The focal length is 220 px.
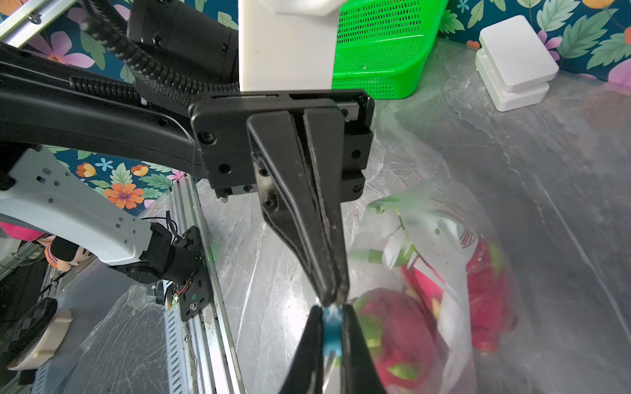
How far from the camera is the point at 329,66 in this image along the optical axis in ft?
0.418

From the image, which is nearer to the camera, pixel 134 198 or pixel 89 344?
pixel 89 344

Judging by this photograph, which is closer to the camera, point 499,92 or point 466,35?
point 499,92

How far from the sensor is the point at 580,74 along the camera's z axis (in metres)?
0.372

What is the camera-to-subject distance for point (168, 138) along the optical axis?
6.96 inches

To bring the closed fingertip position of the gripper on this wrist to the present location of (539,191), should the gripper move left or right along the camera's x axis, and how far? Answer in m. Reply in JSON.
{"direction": "right", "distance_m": 0.301}

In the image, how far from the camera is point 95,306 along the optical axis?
568mm

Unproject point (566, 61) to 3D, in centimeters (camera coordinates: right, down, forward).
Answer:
(41.4, -20.9, 37.8)

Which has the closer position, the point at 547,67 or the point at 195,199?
the point at 547,67

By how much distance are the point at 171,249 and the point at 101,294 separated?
1.120 ft

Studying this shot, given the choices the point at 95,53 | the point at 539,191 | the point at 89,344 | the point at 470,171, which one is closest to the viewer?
the point at 539,191

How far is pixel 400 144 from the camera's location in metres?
0.437

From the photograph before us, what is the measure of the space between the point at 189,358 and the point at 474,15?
833 millimetres

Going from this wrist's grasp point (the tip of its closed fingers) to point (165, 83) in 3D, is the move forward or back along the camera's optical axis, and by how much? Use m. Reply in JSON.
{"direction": "forward", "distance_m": 0.044}

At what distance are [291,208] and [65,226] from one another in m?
0.382

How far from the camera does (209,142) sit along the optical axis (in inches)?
4.42

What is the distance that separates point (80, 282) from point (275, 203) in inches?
35.43

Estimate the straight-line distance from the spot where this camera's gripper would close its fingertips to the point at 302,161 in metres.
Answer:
0.066

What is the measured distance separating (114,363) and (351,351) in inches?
26.32

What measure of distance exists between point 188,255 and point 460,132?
0.593 metres

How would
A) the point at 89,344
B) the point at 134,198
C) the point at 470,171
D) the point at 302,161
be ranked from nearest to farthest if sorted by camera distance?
the point at 302,161
the point at 470,171
the point at 89,344
the point at 134,198

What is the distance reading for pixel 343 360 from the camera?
2.51 inches

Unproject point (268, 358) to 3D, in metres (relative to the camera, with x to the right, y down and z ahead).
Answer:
(-0.090, 0.248, 0.351)

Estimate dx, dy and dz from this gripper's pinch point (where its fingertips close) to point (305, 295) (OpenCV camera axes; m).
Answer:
(-0.035, 0.112, 0.278)

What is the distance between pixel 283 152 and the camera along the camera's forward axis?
0.102m

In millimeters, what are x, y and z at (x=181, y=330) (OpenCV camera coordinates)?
(-285, 256, 436)

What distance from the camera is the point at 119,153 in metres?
0.181
